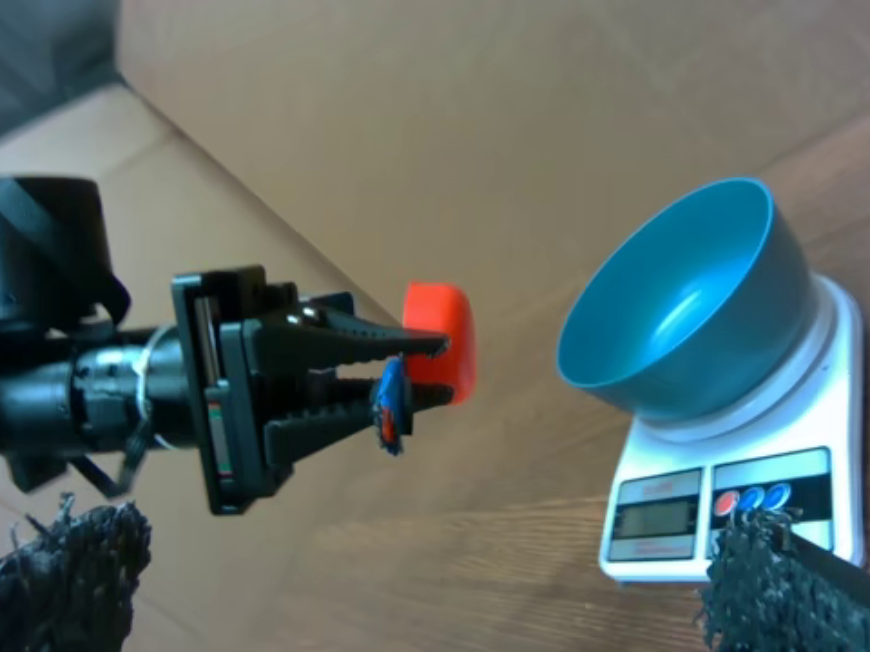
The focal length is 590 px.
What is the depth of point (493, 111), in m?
0.69
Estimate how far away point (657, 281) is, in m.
0.45
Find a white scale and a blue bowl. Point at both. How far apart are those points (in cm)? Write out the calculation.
White scale: at (763, 455), depth ≈ 31.9 cm
Blue bowl: at (716, 332), depth ≈ 30.0 cm
Gap across the image ≈ 7.6 cm
Depth gap = 31.9 - 30.0 = 1.9 cm
Total distance = sqrt(gap across the image^2 + depth gap^2) = sqrt(7.6^2 + 1.9^2) = 7.8 cm
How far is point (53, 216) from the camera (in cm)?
24.7
